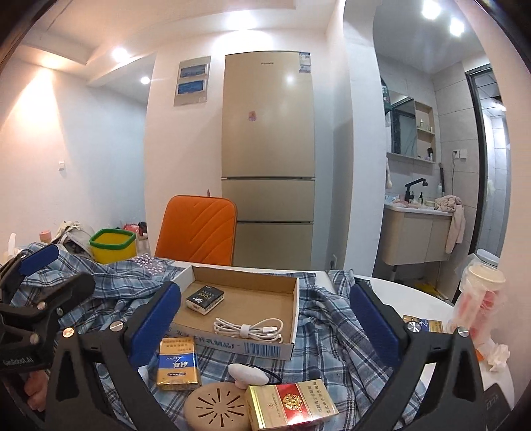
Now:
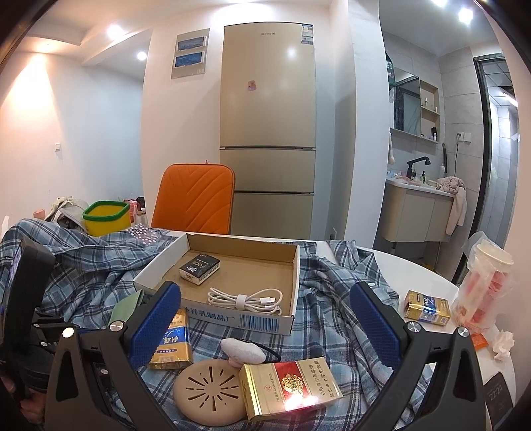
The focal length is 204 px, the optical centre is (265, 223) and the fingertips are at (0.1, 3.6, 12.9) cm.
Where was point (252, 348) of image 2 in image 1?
[256, 372]
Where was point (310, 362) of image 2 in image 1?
[309, 383]
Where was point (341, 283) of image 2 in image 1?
[338, 312]
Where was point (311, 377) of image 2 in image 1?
[309, 396]
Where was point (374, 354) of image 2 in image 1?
[368, 375]
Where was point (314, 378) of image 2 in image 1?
[312, 397]
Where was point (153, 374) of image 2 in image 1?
[164, 395]
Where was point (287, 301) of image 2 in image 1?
[288, 330]
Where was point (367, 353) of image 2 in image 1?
[362, 374]
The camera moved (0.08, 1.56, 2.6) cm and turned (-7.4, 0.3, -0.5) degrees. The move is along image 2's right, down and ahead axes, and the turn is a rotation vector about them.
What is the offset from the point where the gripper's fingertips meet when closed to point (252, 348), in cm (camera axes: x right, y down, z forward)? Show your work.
In image 1: (256, 372)
Lens distortion: too large to triangulate
Depth by eye ≈ 16.3 cm
Right of the camera ≈ -1.2 cm
Down from the camera ≈ 11.6 cm
From the fingertips = (right, down, depth) − fingertips = (-1.2, 11.6, 16.3) − (0.1, 3.6, 12.9) = (-1.3, 8.0, 3.4) cm
Between the fingers? no
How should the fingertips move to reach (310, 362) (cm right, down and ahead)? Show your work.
In image 1: (309, 383)
Lens distortion: too large to triangulate
Depth by eye ≈ 16.8 cm
Right of the camera ≈ 4.6 cm
Down from the camera ≈ 14.1 cm
From the fingertips = (right, down, depth) − fingertips = (4.6, 14.1, 16.8) − (0.1, 3.6, 12.9) = (4.5, 10.5, 3.9) cm
Between the fingers? no
